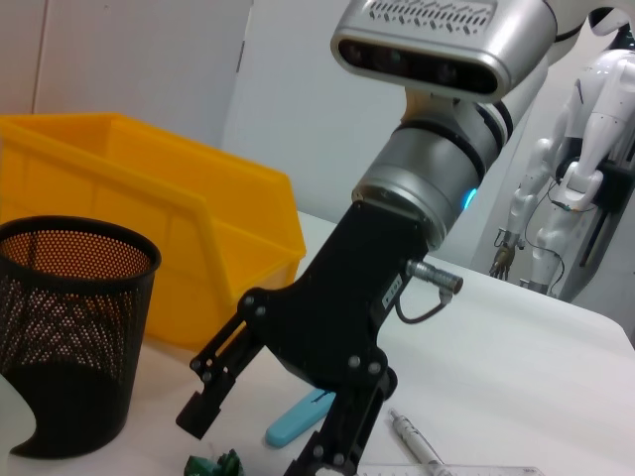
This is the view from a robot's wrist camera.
Point (582, 90) is how far from the camera?
Options: 376.1 cm | 195.2 cm
195.2 cm
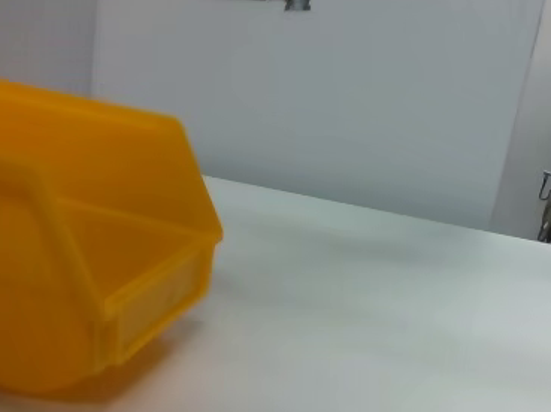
Point (465, 320) is how far from the camera?
Options: 33.5 cm | 60.8 cm
60.8 cm
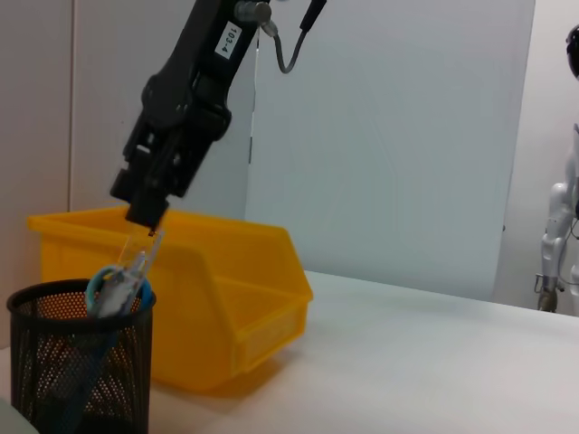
Point (378, 179) is how far from the camera?
Options: 84.2 cm | 525.7 cm | 285.5 cm | 155.1 cm
84.2 cm
